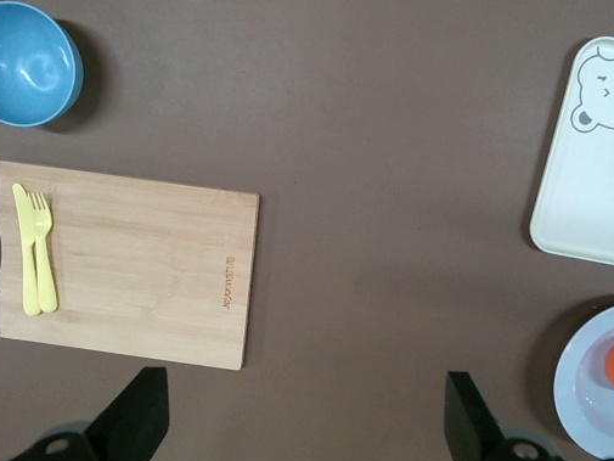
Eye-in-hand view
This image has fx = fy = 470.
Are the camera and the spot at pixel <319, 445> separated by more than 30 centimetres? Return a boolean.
true

